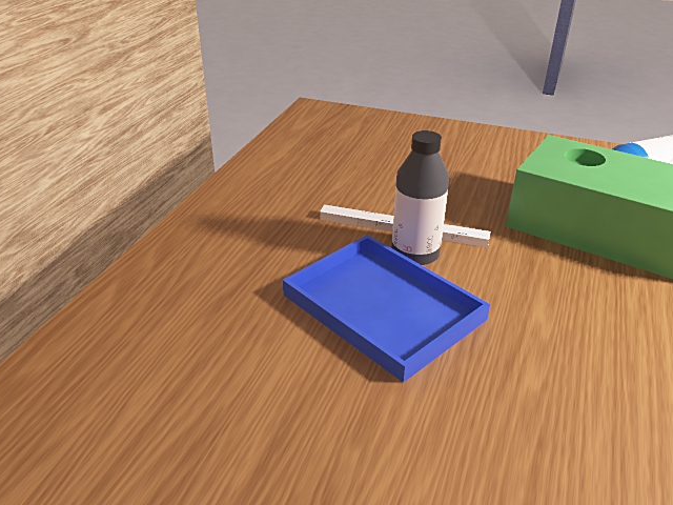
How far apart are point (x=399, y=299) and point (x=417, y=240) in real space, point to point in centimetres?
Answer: 7.6 centimetres.
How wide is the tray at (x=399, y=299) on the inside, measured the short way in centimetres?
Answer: 11.6 centimetres.
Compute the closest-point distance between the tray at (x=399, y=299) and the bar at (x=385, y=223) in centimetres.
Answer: 4.5 centimetres.
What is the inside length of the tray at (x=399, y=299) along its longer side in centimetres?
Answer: 15.9 centimetres.
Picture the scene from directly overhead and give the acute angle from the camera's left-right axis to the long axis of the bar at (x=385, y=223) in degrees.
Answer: 17°.
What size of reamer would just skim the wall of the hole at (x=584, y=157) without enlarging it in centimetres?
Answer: 4.6 centimetres.
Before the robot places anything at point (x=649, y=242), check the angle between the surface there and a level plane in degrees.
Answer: 90°.
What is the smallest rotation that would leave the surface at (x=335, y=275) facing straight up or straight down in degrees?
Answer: 0°.
